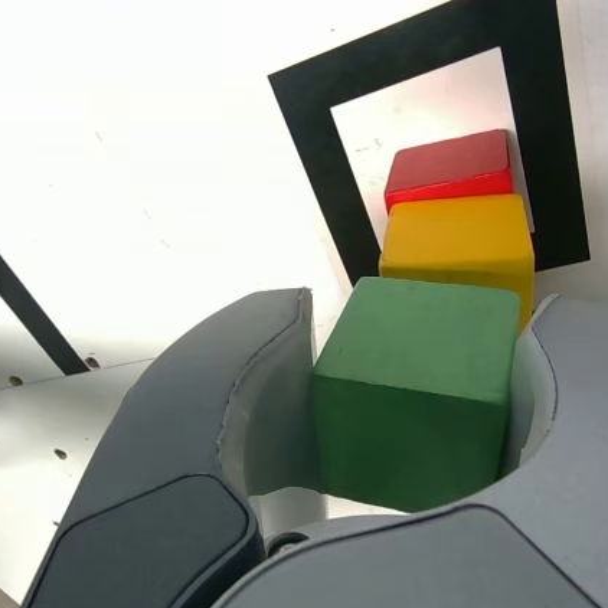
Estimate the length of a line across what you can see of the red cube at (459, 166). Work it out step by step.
Actual span ≈ 3.9 cm
Edge pixels: (389, 177), (509, 160)
Span in the image = sqrt((509 - 389)^2 + (177 - 160)^2) = 121 px
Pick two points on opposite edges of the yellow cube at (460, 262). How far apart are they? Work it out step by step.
Actual span ≈ 3.9 cm
Edge pixels: (381, 262), (533, 262)
Span in the image = 533 - 381 = 152 px
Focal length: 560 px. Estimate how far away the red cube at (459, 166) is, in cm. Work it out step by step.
Distance from the camera = focal length * actual span / span in the image = 560 * 3.9 / 121 = 18.0 cm
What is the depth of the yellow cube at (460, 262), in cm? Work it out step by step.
Distance from the camera = focal length * actual span / span in the image = 560 * 3.9 / 152 = 14.4 cm
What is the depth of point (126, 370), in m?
0.32
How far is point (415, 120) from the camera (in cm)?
20.5
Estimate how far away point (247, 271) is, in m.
0.26
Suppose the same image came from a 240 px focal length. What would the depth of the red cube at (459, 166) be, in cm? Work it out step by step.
Distance from the camera = focal length * actual span / span in the image = 240 * 3.9 / 121 = 7.7 cm
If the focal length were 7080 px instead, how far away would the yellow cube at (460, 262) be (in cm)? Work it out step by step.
Distance from the camera = focal length * actual span / span in the image = 7080 * 3.9 / 152 = 181.7 cm
